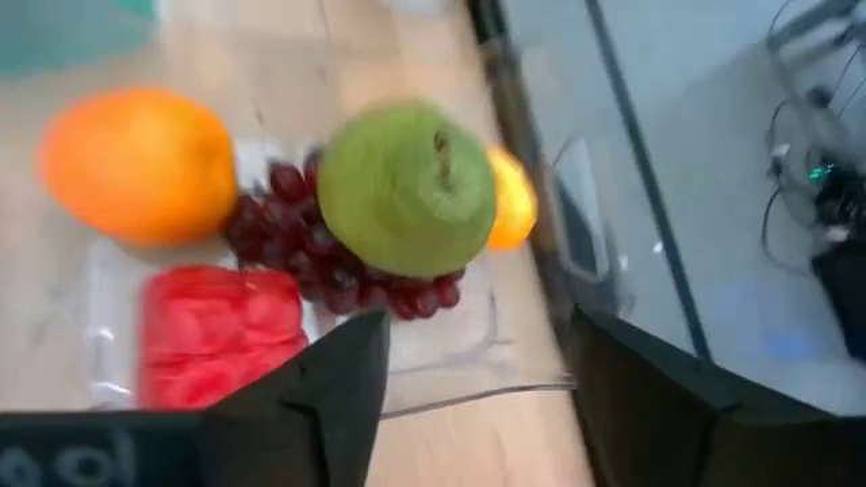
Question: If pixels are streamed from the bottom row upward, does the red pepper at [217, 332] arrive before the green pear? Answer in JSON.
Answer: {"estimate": "yes"}

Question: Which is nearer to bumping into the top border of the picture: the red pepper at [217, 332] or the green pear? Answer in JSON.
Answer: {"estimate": "the green pear"}

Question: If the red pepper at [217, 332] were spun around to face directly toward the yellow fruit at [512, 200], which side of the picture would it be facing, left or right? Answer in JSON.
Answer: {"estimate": "right"}

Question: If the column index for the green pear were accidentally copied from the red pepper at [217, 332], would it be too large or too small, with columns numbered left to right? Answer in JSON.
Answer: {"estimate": "too small"}

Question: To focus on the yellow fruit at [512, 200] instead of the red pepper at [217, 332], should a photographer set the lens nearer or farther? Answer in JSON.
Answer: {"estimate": "farther"}

